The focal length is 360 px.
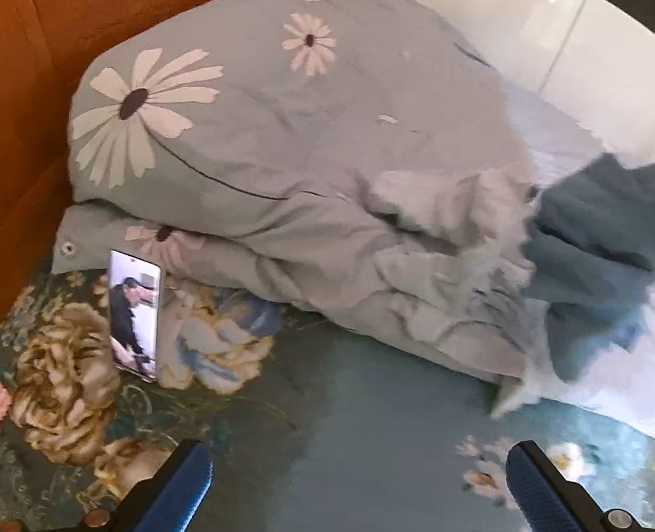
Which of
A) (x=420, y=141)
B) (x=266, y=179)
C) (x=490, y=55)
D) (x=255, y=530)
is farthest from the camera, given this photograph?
(x=490, y=55)

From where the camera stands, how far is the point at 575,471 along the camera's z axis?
1.174 feet

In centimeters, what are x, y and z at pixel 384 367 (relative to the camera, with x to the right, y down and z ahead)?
(6.7, 12.0, 41.6)

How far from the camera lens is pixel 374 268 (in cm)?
40.3

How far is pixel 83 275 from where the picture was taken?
0.414 m

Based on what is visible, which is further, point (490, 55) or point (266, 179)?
point (490, 55)

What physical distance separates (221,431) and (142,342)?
5.16 inches

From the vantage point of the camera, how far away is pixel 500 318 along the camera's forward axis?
0.411 meters

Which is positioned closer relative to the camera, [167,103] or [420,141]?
[167,103]

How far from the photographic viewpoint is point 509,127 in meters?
0.708

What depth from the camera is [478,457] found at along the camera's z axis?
0.365m

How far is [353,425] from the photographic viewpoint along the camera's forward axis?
1.230 ft

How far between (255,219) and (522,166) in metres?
0.537

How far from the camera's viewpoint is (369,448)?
0.363m

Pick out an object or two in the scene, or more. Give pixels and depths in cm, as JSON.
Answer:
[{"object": "grey daisy-print duvet", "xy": [263, 158], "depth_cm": 40.2}, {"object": "phone", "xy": [135, 315], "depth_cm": 34.6}, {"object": "pale grey garment", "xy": [444, 205], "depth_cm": 39.8}, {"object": "teal flowered bedspread", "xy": [351, 510], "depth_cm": 32.6}]

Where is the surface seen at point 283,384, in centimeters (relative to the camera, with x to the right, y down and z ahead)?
(-5.1, 13.2, 39.0)

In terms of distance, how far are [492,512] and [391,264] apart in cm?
32.6

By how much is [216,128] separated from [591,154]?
92.9 cm
